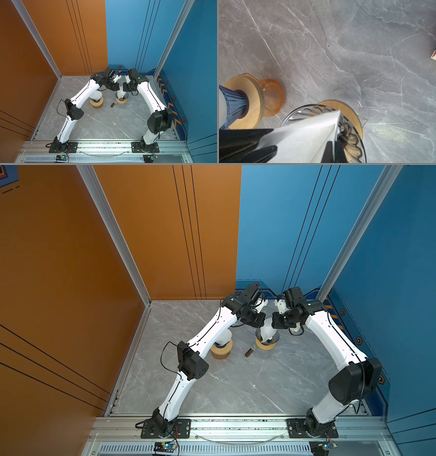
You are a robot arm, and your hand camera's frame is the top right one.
Would moving the gripper 4cm in its pointing direction leave it still before the wooden collar at (x=350, y=113)? Return a boolean.
Answer:
True
Would moving the gripper 6cm in its pointing direction leave it still before the blue dripper at (x=231, y=101)? Return a boolean.
Answer:
True
Lateral offset direction of the wooden collar at (x=350, y=113) relative to the TCP: left or right?
Answer:
The answer is right.
For alignment with the blue dripper at (x=231, y=101), would you move the gripper left or right?
Answer:
It's left for the blue dripper at (x=231, y=101).
